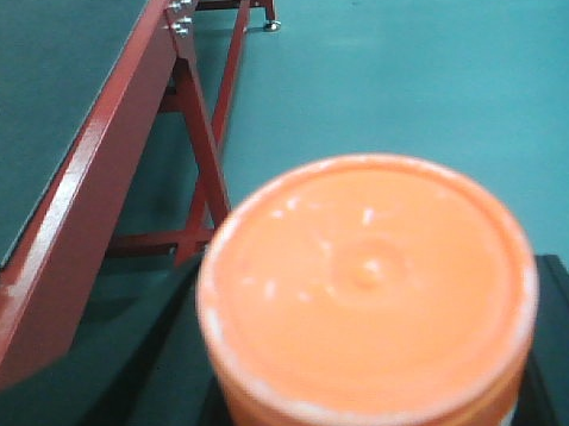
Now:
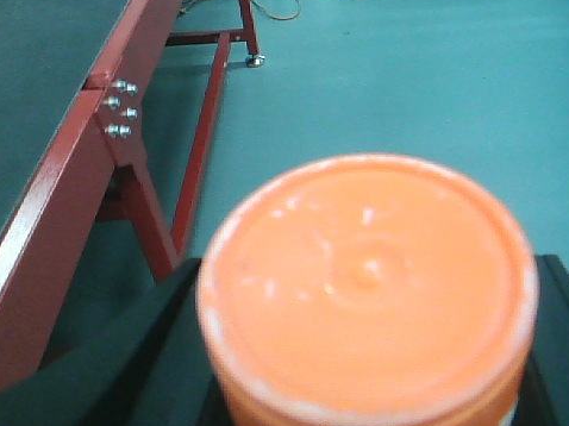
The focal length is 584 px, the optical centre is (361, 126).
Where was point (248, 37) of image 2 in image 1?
[266, 3]
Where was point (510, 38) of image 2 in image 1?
[506, 8]
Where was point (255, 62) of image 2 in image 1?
[272, 27]
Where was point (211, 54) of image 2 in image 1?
[232, 19]
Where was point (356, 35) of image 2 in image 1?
[365, 5]
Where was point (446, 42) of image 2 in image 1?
[448, 11]
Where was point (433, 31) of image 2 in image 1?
[436, 2]
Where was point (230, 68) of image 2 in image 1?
[249, 32]
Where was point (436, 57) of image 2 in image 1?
[438, 24]
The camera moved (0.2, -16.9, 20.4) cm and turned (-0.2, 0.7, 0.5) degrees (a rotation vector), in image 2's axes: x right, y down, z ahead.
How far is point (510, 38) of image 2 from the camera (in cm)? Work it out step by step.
Same point in image 1: (506, 8)
Lens distortion: small
Without the rotation = (506, 8) rotated by (0.2, -0.7, -0.5) degrees = (498, 5)
Disparity in y = 5 − 38 = -33 px
Pixels from centre = 5 − 126 = -121 px
Depth = (focal length × move down − pixels from centre × move ahead) ÷ disparity = (584 × (-16.9) − (-121) × 20.4) ÷ (-33) = (-9869.6 − (-2468.4)) ÷ (-33) = -7401.2 ÷ (-33) = 224.3 cm
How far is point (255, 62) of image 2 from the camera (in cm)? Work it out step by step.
Same point in image 1: (272, 27)
Lens distortion: small
Without the rotation = (272, 27) rotated by (0.2, -0.7, -0.5) degrees = (264, 26)
Disparity in y = 26 − 62 = -36 px
Pixels from centre = 26 − 126 = -100 px
Depth = (focal length × move down − pixels from centre × move ahead) ÷ disparity = (584 × (-16.9) − (-100) × 20.4) ÷ (-36) = (-9869.6 − (-2040)) ÷ (-36) = -7829.6 ÷ (-36) = 217.5 cm
